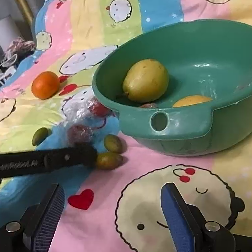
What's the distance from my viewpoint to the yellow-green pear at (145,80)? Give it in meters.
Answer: around 0.247 meters
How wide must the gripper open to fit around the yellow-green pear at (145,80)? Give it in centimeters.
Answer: around 5.6 centimeters
